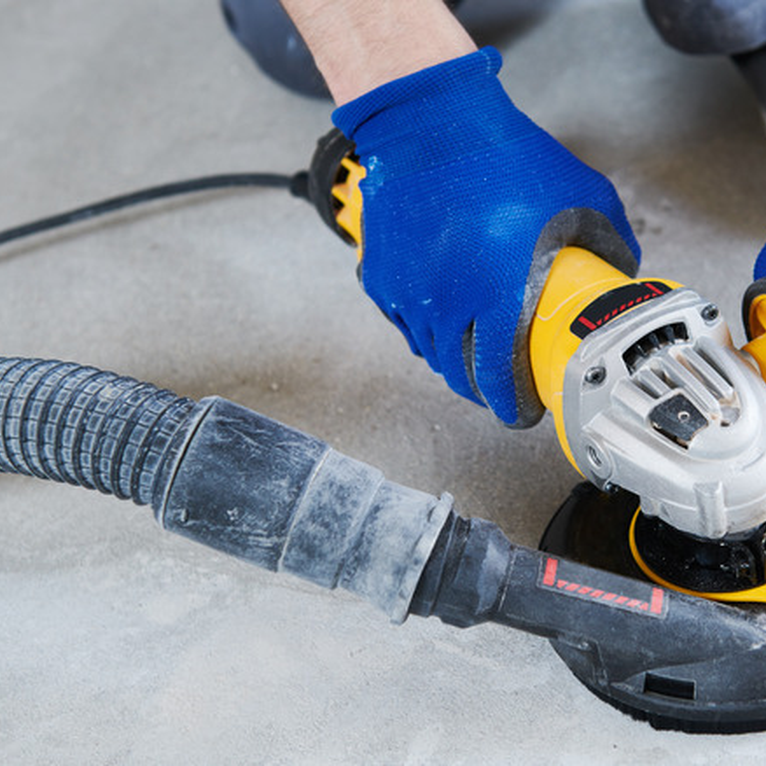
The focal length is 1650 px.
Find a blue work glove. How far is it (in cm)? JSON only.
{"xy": [473, 222], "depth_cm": 76.3}
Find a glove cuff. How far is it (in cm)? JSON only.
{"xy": [434, 114], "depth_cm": 78.4}
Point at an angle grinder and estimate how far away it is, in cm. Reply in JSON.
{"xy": [716, 478], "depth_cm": 66.8}
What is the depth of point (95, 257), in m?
1.005
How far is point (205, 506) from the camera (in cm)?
69.5
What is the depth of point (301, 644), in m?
0.778
